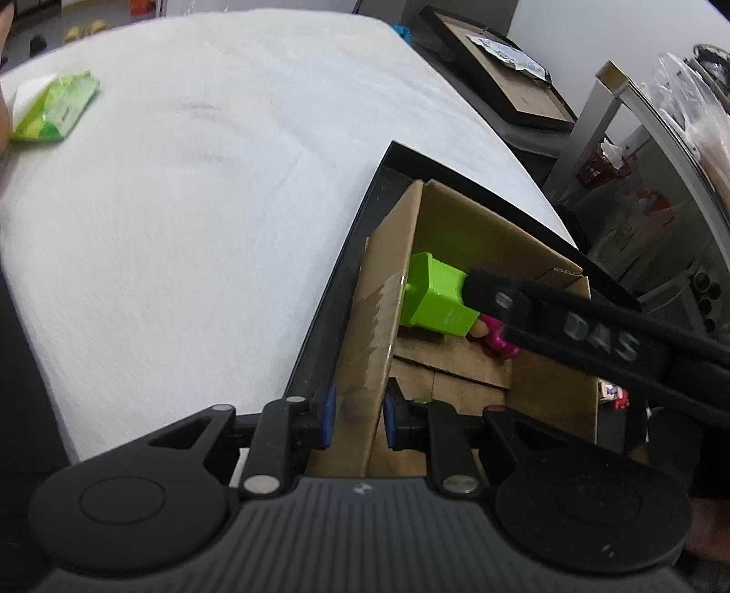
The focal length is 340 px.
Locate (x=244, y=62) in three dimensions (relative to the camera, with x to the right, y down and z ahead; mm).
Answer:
(-151, -314, 341)

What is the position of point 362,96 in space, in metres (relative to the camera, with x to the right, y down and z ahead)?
(0.003, -0.263, 0.373)

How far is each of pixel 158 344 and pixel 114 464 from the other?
6.23 inches

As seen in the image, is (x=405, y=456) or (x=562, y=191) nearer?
(x=405, y=456)

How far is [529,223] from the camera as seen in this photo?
0.328 metres

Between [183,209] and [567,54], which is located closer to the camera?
[183,209]

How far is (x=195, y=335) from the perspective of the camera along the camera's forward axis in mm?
203

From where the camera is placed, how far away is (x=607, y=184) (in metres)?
0.655

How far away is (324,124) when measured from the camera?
325 mm

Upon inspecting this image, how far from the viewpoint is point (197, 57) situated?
32.2cm

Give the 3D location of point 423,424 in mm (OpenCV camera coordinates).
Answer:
(19, 36, 97)

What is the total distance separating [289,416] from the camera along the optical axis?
0.093 meters

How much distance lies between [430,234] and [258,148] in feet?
0.602

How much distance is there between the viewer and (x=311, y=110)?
330 millimetres

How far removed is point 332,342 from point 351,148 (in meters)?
0.206

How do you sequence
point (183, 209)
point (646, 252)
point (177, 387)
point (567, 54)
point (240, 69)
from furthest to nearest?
point (567, 54) → point (646, 252) → point (240, 69) → point (183, 209) → point (177, 387)

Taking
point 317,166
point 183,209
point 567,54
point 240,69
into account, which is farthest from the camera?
point 567,54

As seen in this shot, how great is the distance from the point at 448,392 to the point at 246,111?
0.331 meters

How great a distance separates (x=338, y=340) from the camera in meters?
0.230

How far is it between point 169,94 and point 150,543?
41.0cm

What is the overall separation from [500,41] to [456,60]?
302 millimetres

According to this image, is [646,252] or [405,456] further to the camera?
[646,252]

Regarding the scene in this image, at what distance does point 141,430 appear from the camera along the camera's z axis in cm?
16.8
